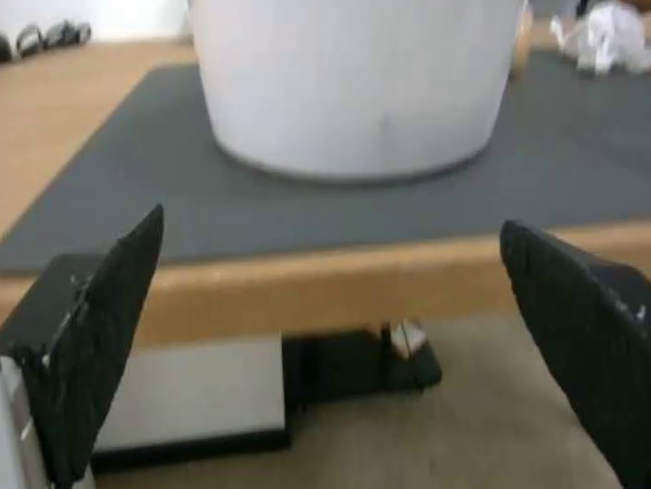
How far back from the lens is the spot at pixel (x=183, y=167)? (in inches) Approx. 10.5 inches.
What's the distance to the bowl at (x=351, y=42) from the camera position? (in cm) Approx. 20.0 centimetres.
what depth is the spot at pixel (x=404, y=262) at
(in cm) Approx. 19.5 centimetres.
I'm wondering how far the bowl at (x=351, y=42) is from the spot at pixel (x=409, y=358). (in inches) Approx. 44.9 inches.
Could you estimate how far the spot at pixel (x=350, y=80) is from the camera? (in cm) Approx. 20.9 centimetres.
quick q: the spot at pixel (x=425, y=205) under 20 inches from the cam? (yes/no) Yes.
